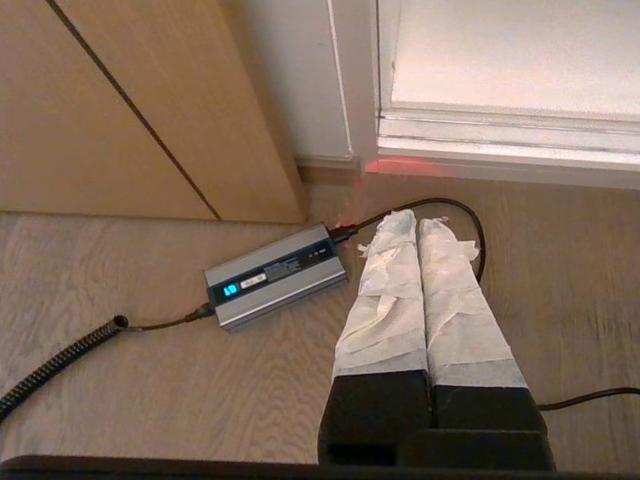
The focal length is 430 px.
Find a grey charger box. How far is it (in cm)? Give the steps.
Position in the image: (276, 275)
Edge pixels: (209, 303), (336, 250)
Span in pixels = √((336 - 209)² + (303 - 250)²) = 138 px
Real span ≈ 23.0 cm
Depth = focal length · real span / span in pixels = 430 · 23.0 / 138 = 71.7 cm
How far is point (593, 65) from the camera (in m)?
0.861
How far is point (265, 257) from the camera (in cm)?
75.7
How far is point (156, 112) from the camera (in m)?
0.552
